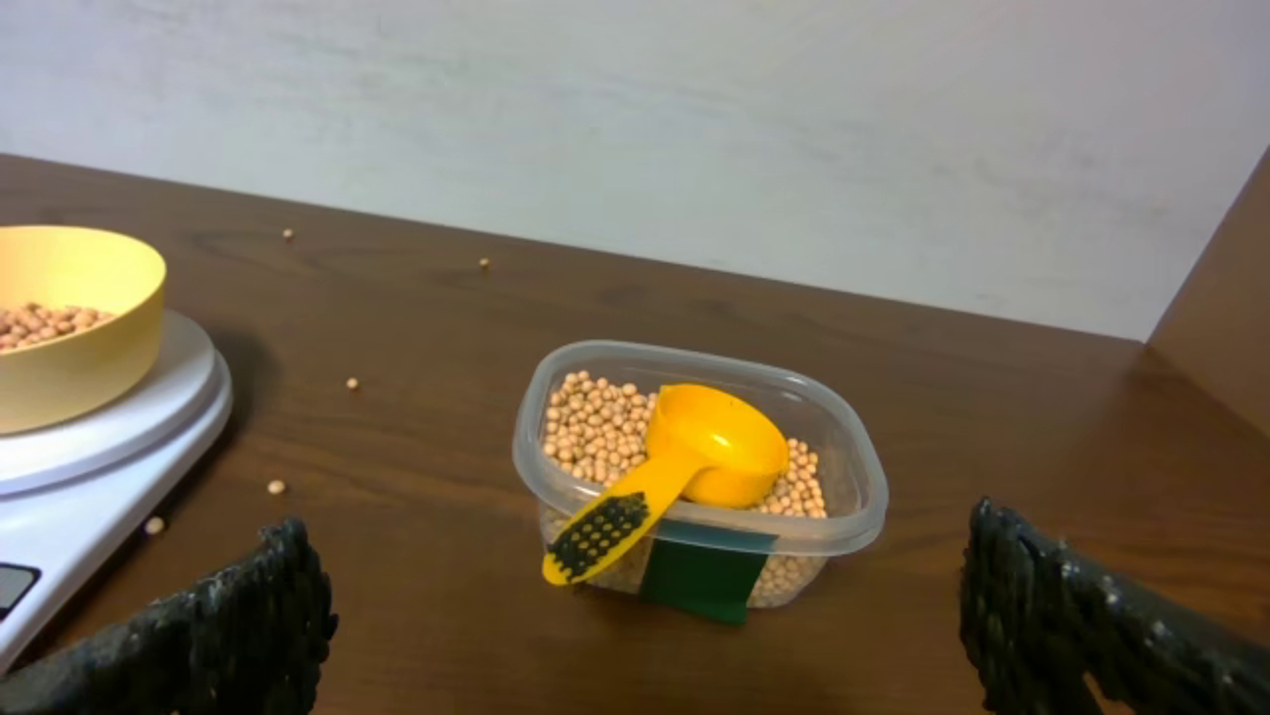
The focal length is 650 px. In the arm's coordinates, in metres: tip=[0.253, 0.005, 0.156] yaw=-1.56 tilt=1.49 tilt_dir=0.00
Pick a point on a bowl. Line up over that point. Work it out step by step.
Bowl: pixel (68, 267)
Where the gripper would land: below the picture
Offset right in the picture ~ -0.265 m
Offset up in the picture ~ 0.224 m
Picture right, in the arm's axes = (cos(yaw), sin(yaw)) = (cos(-1.56), sin(-1.56)) = (0.011, -1.000)
Picture up, in the arm's axes = (-sin(yaw), cos(yaw)) = (1.000, 0.011)
Move = offset right * picture right + offset up * picture up = -0.265 * (0.011, -1.000) + 0.224 * (1.000, 0.011) = (0.221, 0.267) m
Target = tip + move = (0.253, 0.005) + (0.221, 0.267) = (0.474, 0.272) m
Length of the move = sqrt(0.221**2 + 0.267**2) = 0.347 m
Lined up before moving (within 0.02 m)? 0.347 >= 0.02, so no
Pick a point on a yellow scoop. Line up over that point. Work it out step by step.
Yellow scoop: pixel (717, 463)
Where the gripper would land: below the picture
Offset right in the picture ~ 0.050 m
Offset up in the picture ~ 0.142 m
Picture right, in the arm's axes = (cos(yaw), sin(yaw)) = (cos(-1.56), sin(-1.56)) = (0.011, -1.000)
Picture up, in the arm's axes = (-sin(yaw), cos(yaw)) = (1.000, 0.011)
Move = offset right * picture right + offset up * picture up = 0.050 * (0.011, -1.000) + 0.142 * (1.000, 0.011) = (0.143, -0.048) m
Target = tip + move = (0.253, 0.005) + (0.143, -0.048) = (0.396, -0.043) m
Length of the move = sqrt(0.143**2 + (-0.048)**2) = 0.151 m
Lined up before moving (within 0.02 m)? 0.151 >= 0.02, so no
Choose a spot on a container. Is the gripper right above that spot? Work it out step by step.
Container: pixel (814, 416)
Where the gripper would land: below the picture
Offset right in the picture ~ 0.109 m
Offset up in the picture ~ 0.205 m
Picture right, in the arm's axes = (cos(yaw), sin(yaw)) = (cos(-1.56), sin(-1.56)) = (0.011, -1.000)
Picture up, in the arm's axes = (-sin(yaw), cos(yaw)) = (1.000, 0.011)
Move = offset right * picture right + offset up * picture up = 0.109 * (0.011, -1.000) + 0.205 * (1.000, 0.011) = (0.206, -0.107) m
Target = tip + move = (0.253, 0.005) + (0.206, -0.107) = (0.459, -0.102) m
Length of the move = sqrt(0.206**2 + (-0.107)**2) = 0.232 m
Lined up (within 0.02 m)? 0.232 >= 0.02, so no
